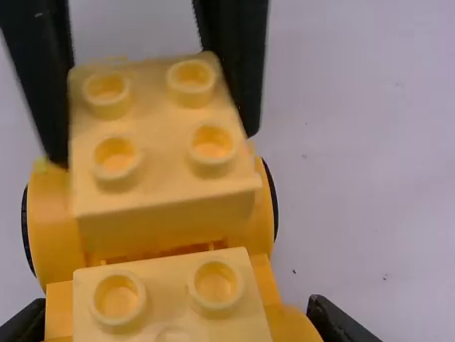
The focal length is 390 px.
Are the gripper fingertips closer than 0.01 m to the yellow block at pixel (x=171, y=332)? no
